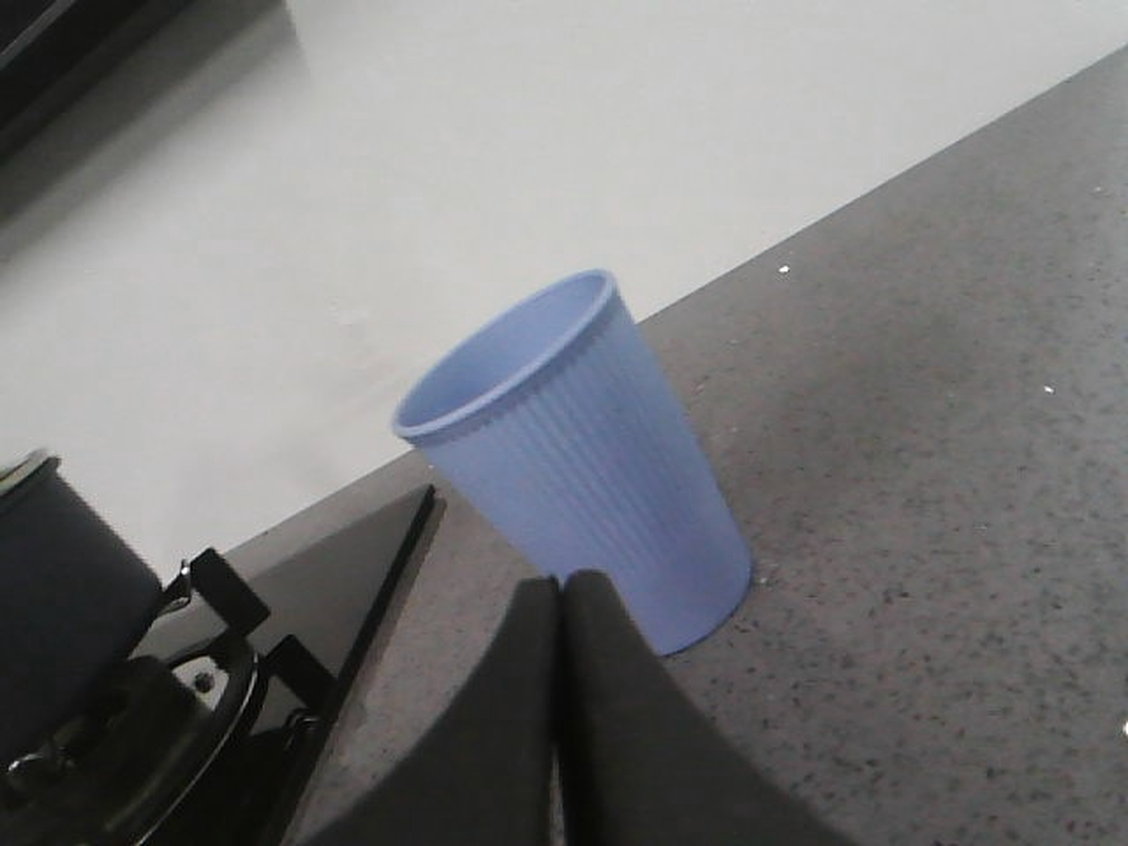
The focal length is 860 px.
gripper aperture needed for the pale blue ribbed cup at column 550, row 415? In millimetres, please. roughly 64 mm
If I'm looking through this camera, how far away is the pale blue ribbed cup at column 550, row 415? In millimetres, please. 229 mm from the camera.
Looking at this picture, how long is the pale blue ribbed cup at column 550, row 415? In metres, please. My estimate is 0.124 m.
